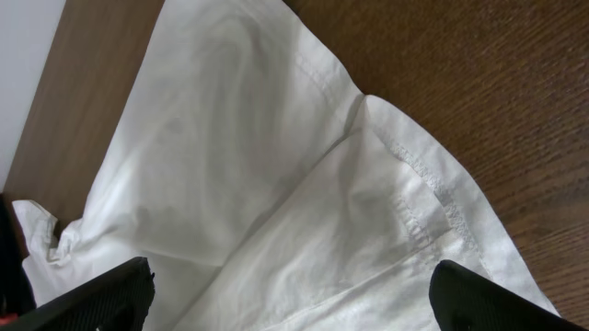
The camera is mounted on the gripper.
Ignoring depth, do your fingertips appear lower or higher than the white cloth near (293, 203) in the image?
Lower.

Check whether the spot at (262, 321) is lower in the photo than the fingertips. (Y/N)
Y.

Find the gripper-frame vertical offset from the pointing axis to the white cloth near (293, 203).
Down: 0.035m.

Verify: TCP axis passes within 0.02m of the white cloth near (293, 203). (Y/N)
N.

